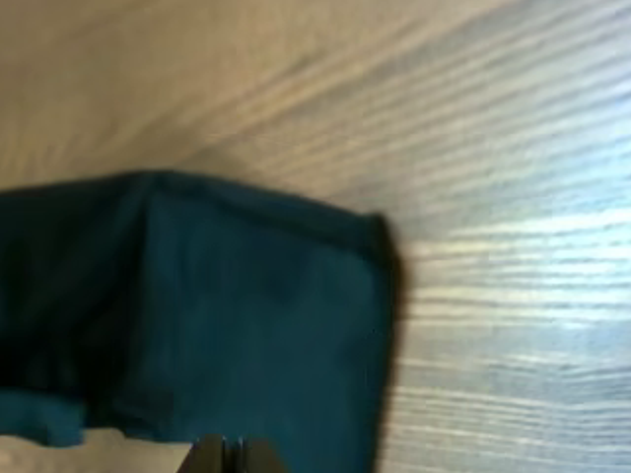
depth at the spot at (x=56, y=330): 0.401 m
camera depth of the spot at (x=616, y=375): 0.323 m
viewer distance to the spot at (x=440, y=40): 0.360 m
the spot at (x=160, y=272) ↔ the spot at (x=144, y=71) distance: 0.156 m
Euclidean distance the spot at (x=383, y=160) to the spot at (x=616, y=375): 0.161 m
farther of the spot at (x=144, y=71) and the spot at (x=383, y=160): The spot at (x=144, y=71)
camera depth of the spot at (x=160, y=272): 0.446 m
